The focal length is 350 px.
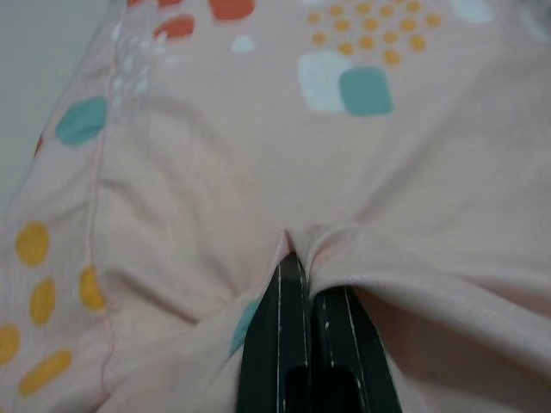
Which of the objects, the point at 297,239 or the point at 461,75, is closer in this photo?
the point at 297,239

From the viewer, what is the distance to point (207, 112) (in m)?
0.149

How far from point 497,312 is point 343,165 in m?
0.076

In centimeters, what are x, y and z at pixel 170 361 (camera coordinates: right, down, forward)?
(-2.9, 4.2, 9.3)

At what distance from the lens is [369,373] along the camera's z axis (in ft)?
0.209

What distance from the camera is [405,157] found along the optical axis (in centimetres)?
13.5

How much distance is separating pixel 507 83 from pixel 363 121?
0.071m

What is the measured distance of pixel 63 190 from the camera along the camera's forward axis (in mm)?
140

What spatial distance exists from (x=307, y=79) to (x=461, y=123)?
6.9 cm

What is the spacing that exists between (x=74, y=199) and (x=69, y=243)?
0.062 ft

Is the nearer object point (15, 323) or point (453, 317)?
point (453, 317)

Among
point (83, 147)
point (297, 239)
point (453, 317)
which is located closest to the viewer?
point (453, 317)

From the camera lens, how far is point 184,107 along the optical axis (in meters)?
0.151

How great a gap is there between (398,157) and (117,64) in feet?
0.473

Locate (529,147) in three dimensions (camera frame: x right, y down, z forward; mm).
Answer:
(103, -24, 143)

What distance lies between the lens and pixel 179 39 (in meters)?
0.175

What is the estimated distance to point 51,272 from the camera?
0.125 meters

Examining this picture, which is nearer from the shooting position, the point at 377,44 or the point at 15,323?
the point at 15,323

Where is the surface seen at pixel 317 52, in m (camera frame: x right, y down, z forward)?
(0.019, -0.074, 0.168)

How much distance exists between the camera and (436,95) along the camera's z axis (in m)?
0.152

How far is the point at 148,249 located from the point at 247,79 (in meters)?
0.088

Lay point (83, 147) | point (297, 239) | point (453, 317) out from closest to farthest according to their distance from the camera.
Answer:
point (453, 317)
point (297, 239)
point (83, 147)

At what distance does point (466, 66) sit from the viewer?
6.32 inches
